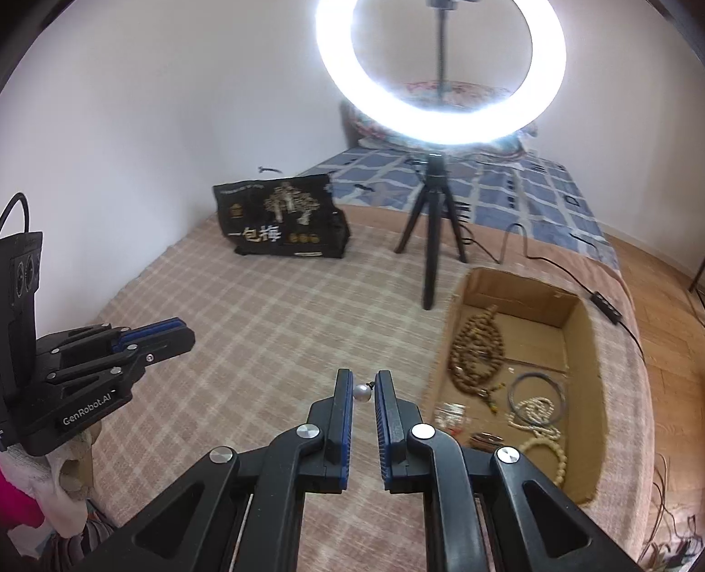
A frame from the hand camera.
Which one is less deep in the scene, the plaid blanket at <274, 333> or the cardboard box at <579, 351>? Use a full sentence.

Comparing the plaid blanket at <274, 333> with the cardboard box at <579, 351>, the nearer to the camera is the cardboard box.

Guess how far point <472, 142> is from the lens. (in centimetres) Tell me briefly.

The scene depth at point <472, 142> is 26.6 centimetres.

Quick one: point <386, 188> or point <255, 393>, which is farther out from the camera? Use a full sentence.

Checking point <255, 393> against point <386, 188>, the farther from the camera turns out to be point <386, 188>.

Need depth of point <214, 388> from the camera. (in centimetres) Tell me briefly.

Point <214, 388> lies at roughly 29.8 centimetres from the camera.

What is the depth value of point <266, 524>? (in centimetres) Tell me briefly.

Point <266, 524> has a depth from the camera of 4.1 centimetres.

